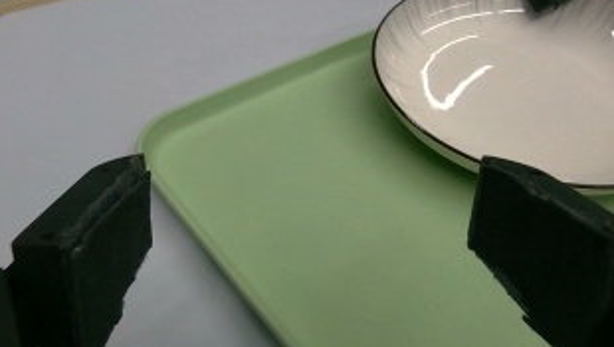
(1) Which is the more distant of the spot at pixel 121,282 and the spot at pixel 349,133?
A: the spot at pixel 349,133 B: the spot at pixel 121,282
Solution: A
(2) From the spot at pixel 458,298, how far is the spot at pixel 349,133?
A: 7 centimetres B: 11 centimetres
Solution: B
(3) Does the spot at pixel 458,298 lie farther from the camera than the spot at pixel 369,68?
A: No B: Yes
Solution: A
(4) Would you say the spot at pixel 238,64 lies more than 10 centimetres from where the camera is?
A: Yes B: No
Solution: A
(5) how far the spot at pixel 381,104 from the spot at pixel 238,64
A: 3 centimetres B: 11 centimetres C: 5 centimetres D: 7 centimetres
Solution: B
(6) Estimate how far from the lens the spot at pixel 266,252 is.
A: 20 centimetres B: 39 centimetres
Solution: A
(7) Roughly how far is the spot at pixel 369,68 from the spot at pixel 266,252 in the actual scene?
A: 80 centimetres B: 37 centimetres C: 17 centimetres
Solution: C
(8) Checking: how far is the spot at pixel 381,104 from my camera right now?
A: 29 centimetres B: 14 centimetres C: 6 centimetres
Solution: A
